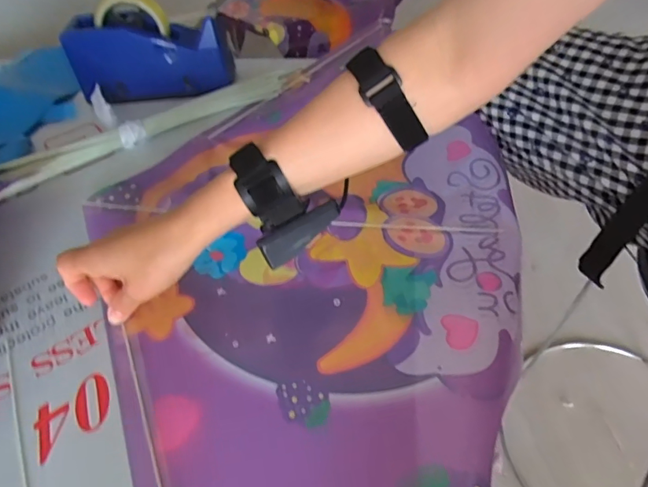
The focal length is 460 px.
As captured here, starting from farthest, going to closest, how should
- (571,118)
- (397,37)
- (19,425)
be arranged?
(571,118) → (19,425) → (397,37)

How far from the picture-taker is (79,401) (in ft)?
1.149

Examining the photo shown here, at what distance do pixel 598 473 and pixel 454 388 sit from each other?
56.7 centimetres

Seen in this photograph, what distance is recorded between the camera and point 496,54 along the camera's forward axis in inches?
11.15

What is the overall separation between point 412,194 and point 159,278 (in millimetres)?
268

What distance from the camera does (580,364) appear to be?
0.816 metres

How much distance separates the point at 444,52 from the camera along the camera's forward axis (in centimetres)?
29.3

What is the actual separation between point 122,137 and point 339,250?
0.322 metres

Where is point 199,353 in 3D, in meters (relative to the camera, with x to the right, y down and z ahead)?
(-0.102, 0.090, 0.372)

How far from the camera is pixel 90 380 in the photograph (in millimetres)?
362

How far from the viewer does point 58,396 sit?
355mm

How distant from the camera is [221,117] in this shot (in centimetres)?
59.8

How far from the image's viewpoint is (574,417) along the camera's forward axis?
2.540ft

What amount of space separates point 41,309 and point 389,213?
340 millimetres

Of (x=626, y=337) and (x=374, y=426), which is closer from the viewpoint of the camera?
(x=374, y=426)

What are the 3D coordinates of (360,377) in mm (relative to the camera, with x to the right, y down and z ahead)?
(28, 103, 355)

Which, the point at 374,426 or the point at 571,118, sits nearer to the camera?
the point at 374,426

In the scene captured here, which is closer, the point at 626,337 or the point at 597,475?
the point at 597,475

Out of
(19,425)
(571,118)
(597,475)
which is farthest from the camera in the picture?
(597,475)

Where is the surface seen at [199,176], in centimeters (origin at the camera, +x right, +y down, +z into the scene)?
(-14.0, -7.5, 51.2)

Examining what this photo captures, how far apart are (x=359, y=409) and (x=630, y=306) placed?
0.777 m

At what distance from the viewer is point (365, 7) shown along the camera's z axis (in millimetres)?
881

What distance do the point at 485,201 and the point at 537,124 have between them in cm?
10.3
